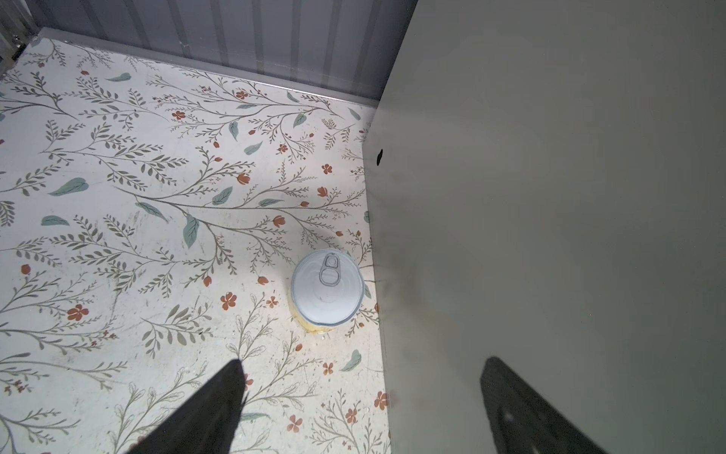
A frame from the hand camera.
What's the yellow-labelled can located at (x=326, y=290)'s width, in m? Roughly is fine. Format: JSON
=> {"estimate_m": 0.08}
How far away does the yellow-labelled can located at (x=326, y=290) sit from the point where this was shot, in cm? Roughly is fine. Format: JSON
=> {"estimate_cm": 25}
